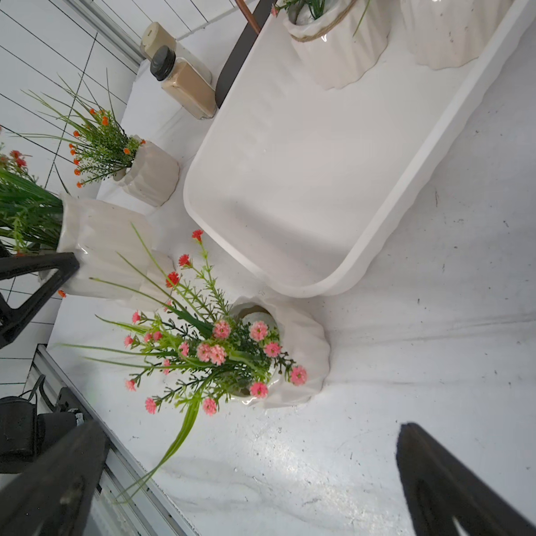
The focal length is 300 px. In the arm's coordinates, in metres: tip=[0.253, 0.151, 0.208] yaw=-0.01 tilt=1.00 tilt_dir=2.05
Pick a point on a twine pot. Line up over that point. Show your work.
Twine pot: pixel (338, 52)
Spot straight below the gripper: (392, 414)
Gap right in the image ≈ 0.009 m, ignoring height (the point only appears left of the landing spot because of the viewpoint)
Gap up in the image ≈ 0.320 m
Image right, in the arm's axes = (cos(yaw), sin(yaw)) = (cos(-0.01), sin(-0.01)) = (1.000, -0.010)
Image up, in the arm's axes = (-sin(yaw), cos(yaw)) = (0.010, 1.000)
Move = gap right × image right + gap up × image up = 0.009 × (1.000, -0.010) + 0.320 × (0.010, 1.000) = (0.012, 0.320) m
Target = tip + move = (0.253, 0.151) + (0.012, 0.320) = (0.265, 0.471) m
Length of the move = √(0.012² + 0.320²) = 0.320 m
Lined up before the move (within 0.02 m)? 0.320 ≥ 0.02, so no
